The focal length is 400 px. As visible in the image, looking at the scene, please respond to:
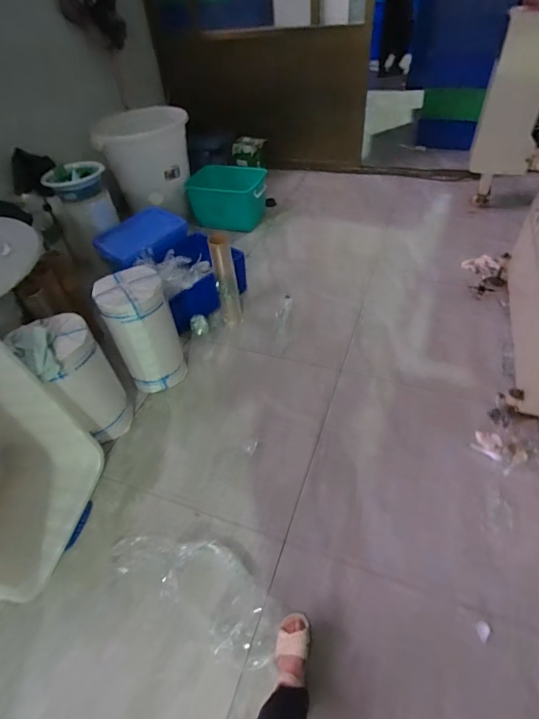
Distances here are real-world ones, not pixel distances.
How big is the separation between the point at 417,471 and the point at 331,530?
0.38 m

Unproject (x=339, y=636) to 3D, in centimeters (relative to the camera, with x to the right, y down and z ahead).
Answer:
(20.2, 80.4, 115.7)

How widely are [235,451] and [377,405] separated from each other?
0.61 m

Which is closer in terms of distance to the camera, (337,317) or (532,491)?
(532,491)

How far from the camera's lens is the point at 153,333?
1623 mm

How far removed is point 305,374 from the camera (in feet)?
5.96

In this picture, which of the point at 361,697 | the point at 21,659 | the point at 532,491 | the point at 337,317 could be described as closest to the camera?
the point at 361,697

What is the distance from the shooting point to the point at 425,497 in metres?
1.37

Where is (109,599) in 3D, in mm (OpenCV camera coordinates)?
(-495, 745, 1236)

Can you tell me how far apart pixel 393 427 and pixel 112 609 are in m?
1.14

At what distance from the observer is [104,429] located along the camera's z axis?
162.4cm

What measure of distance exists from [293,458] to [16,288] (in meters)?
1.26

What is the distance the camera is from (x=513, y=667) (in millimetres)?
1043

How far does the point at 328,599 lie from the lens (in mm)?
1221

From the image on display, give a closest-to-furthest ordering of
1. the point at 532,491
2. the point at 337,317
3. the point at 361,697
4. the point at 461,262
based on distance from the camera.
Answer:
the point at 361,697
the point at 532,491
the point at 337,317
the point at 461,262

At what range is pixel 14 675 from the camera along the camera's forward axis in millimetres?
1136

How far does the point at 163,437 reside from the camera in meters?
1.64

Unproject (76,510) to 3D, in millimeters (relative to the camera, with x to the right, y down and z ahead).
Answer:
(-688, 539, 1421)

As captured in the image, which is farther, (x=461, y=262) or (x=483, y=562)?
(x=461, y=262)

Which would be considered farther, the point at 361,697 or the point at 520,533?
the point at 520,533

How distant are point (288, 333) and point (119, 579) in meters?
1.22

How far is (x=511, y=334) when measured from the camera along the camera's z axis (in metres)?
1.80

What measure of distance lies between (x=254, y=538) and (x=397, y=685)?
1.793ft
